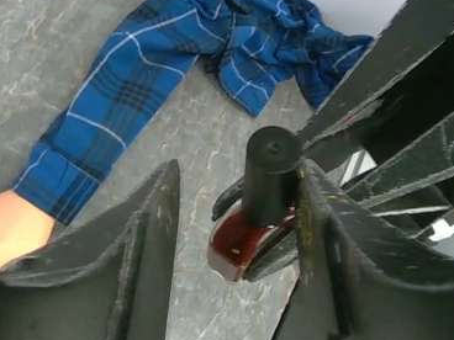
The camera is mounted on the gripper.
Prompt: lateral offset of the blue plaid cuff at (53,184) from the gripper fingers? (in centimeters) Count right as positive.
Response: -18.4

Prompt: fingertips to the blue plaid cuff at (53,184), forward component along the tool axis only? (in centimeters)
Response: 16.6

